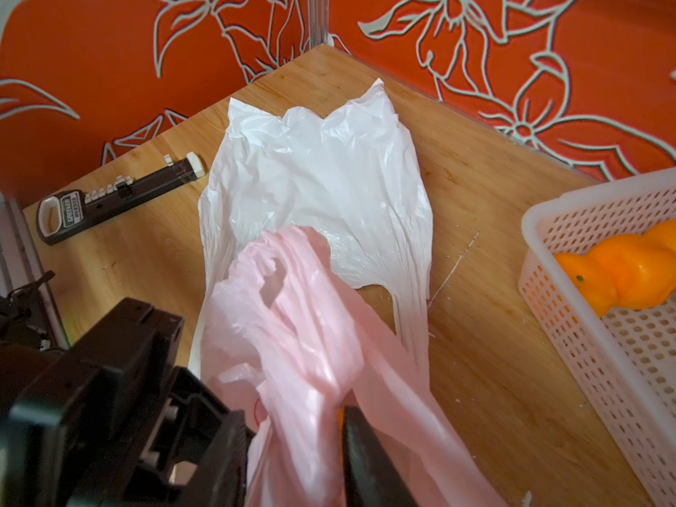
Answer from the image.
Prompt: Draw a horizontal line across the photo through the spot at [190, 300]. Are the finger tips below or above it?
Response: below

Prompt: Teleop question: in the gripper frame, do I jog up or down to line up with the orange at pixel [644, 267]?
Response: down

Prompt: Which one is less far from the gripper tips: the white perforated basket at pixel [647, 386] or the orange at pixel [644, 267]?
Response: white perforated basket

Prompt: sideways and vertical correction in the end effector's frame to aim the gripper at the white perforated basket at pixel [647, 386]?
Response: 25.9 cm to the right, 9.6 cm down

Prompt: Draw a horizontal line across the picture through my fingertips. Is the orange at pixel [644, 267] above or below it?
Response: above

